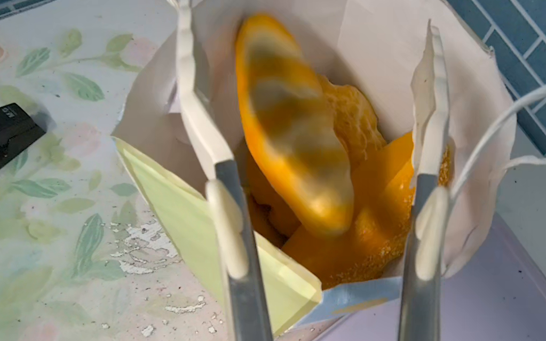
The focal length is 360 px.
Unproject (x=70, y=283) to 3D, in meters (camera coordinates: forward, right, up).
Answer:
(0.410, -0.210, -0.116)

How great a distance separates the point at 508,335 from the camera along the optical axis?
0.379 meters

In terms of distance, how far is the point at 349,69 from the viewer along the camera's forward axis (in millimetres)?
293

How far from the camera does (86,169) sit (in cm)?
46.7

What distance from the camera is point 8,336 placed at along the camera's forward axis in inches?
15.28

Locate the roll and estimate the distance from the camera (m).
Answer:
(294, 138), 0.205 m

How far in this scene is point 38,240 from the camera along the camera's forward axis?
0.431m

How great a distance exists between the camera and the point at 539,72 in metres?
0.482

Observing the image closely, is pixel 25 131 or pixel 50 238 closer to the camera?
pixel 50 238

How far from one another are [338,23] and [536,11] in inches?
14.23

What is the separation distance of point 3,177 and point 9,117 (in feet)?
0.203

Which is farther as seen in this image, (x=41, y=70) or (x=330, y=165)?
(x=41, y=70)

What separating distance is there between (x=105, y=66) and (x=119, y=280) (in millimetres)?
261

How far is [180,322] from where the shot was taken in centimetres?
39.2

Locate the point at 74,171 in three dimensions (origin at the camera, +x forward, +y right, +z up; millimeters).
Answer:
(466, -222, -7)

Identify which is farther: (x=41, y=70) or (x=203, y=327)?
(x=41, y=70)

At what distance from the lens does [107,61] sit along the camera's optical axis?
0.533 meters

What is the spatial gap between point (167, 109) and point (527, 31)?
509 mm
